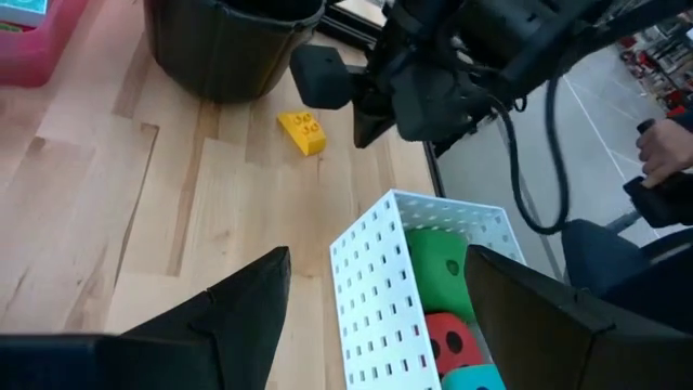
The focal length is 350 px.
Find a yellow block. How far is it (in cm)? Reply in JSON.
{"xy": [304, 129], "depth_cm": 42.2}
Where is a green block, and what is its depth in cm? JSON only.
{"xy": [436, 245], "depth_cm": 33.5}
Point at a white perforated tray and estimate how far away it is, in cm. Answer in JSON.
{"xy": [383, 334], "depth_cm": 28.1}
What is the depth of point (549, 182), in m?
2.655
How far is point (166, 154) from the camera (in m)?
0.343
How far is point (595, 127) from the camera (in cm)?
369.7
